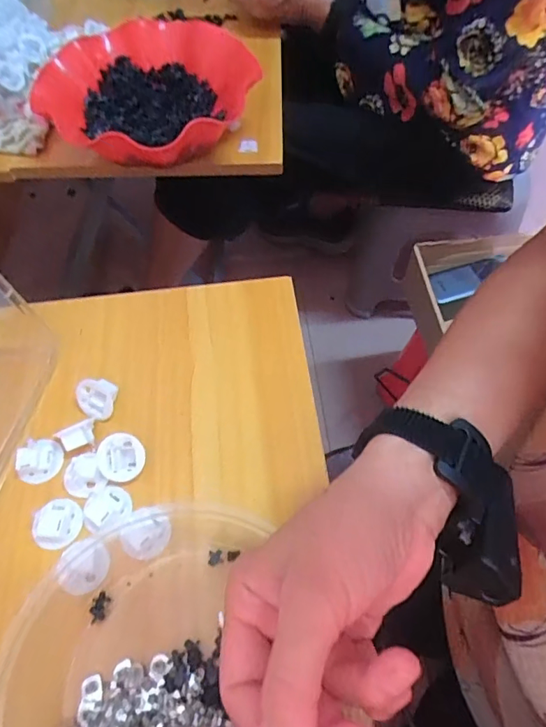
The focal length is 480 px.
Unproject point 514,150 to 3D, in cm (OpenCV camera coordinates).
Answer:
(33.4, -29.5, 66.9)

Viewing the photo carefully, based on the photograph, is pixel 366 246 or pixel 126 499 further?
pixel 366 246

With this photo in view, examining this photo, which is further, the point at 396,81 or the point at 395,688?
the point at 396,81

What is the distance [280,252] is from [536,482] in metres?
0.949

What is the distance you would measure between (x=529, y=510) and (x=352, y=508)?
0.450 feet

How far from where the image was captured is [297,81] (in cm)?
67.9

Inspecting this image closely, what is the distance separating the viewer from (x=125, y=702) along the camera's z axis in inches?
10.76

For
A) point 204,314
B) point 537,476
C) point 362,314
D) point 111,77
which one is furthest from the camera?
point 362,314

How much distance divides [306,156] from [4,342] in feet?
1.651

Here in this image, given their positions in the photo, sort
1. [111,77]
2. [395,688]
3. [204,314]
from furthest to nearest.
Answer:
[111,77]
[204,314]
[395,688]

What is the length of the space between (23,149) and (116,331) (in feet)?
0.937

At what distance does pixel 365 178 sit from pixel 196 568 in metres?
0.654

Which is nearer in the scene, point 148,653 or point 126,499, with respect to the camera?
point 148,653

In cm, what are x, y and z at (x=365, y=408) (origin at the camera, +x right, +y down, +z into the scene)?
(17.8, 8.7, 93.1)

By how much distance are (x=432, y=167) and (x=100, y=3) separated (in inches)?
21.34

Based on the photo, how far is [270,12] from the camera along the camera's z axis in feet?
2.125

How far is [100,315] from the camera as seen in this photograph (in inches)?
16.46

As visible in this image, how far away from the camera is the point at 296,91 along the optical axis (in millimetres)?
690

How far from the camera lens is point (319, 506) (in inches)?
8.34

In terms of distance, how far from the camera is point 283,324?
42.2 cm

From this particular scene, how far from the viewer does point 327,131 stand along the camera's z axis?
0.726 metres

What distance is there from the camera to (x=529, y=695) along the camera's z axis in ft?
0.822

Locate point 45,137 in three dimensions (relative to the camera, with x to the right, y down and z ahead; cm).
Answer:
(-25.1, -25.1, 53.5)
